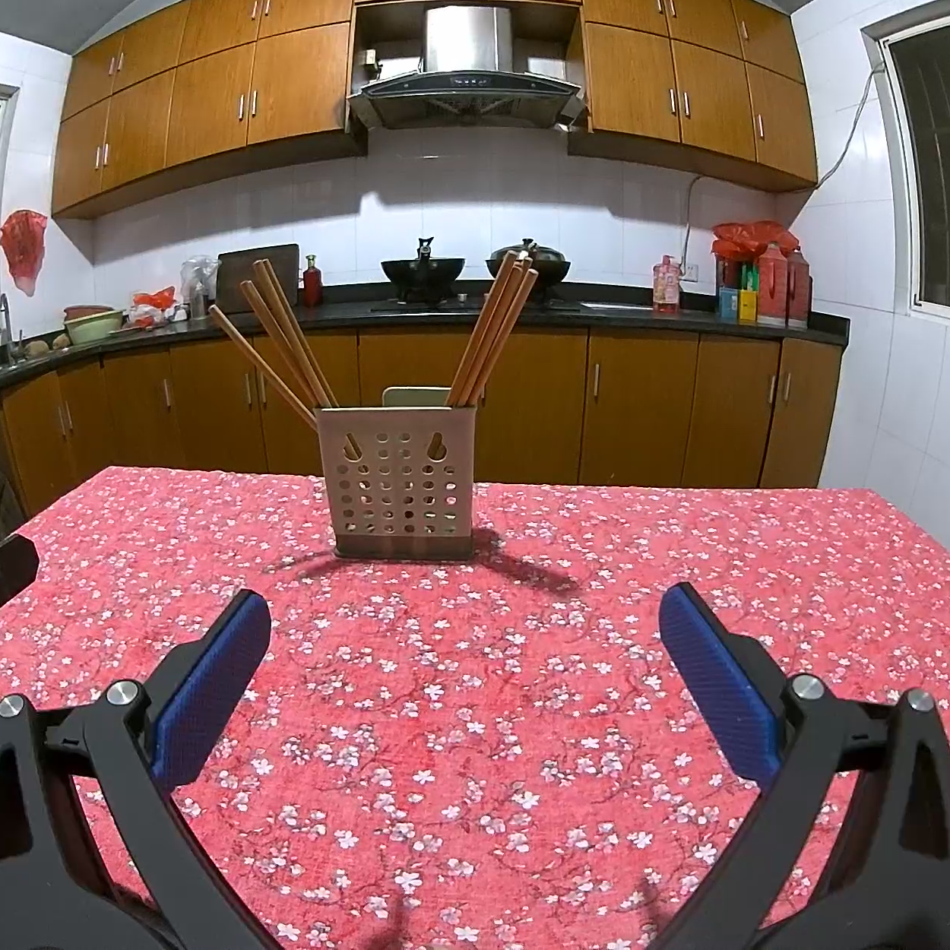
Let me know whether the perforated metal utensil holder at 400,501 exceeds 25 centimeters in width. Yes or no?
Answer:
no
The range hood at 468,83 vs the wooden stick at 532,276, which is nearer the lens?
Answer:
the wooden stick
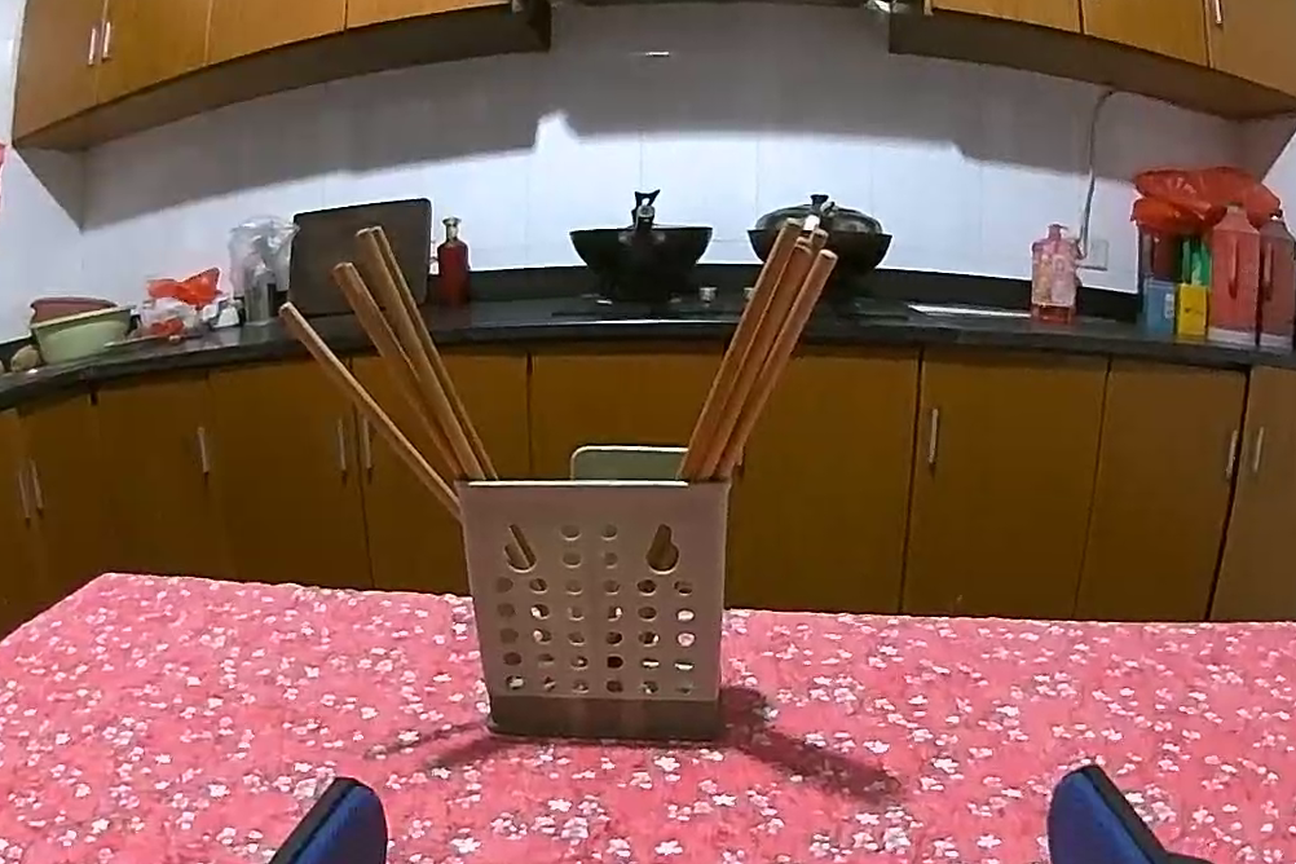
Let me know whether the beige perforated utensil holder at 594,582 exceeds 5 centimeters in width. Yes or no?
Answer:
yes
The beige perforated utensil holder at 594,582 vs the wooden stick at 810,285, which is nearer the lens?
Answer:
the wooden stick
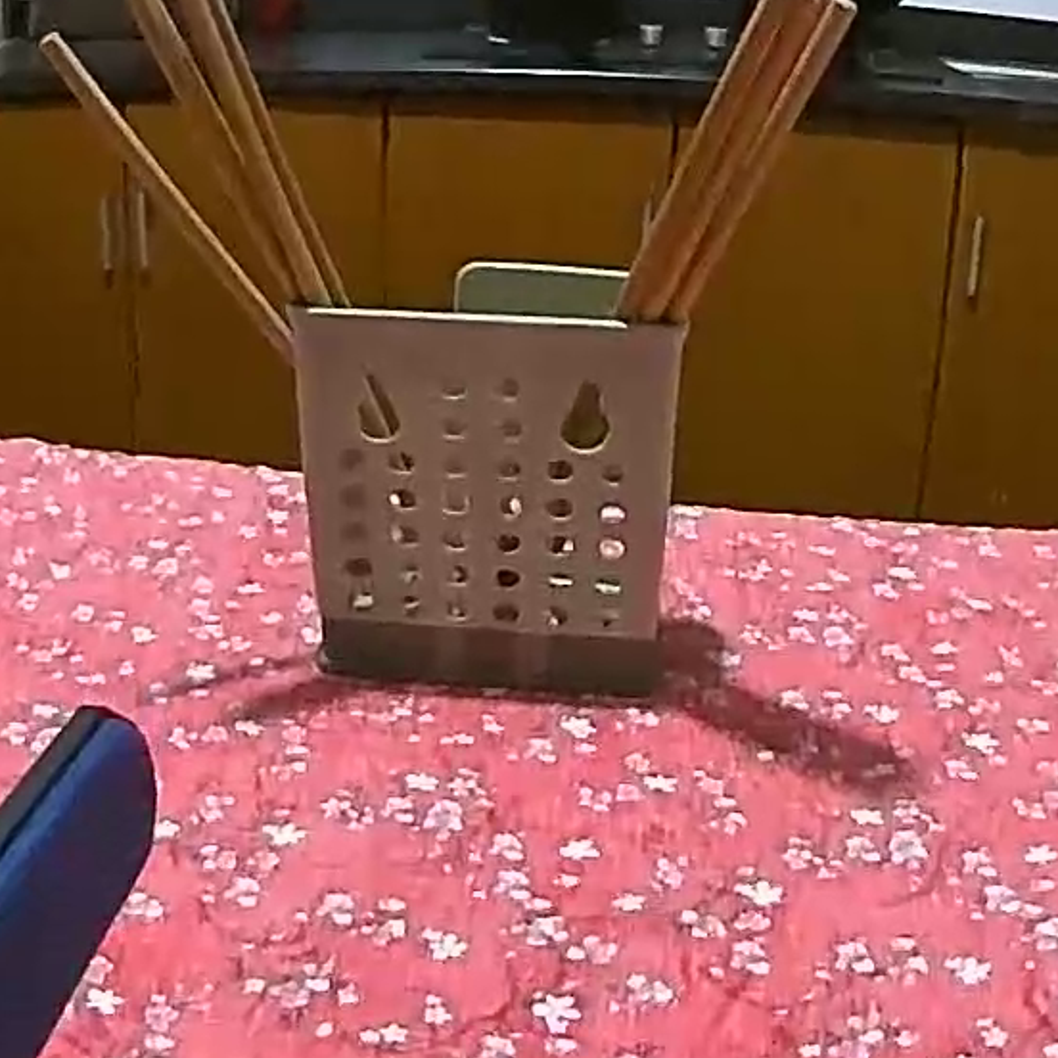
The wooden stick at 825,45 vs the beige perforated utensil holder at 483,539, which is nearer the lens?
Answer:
the wooden stick
